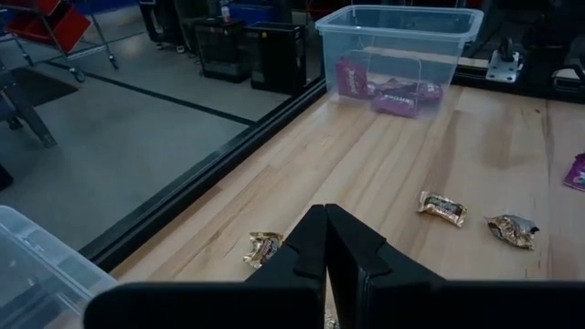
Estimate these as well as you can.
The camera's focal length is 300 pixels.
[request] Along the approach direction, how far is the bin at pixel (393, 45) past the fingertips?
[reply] 40.3 cm
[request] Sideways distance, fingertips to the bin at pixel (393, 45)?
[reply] Right 14.4 cm
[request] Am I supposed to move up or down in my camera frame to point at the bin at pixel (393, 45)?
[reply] Up
